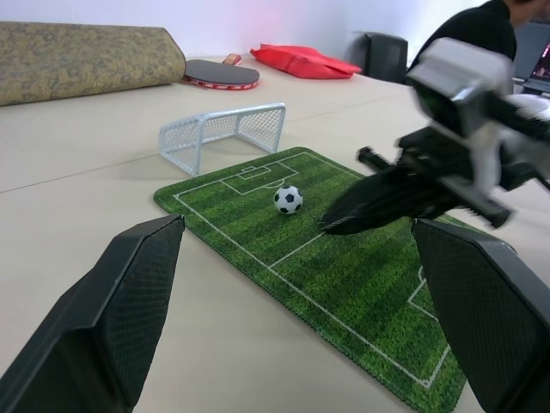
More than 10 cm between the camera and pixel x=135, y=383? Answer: No.
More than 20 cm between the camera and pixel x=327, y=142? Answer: Yes.
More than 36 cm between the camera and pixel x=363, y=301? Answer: No.
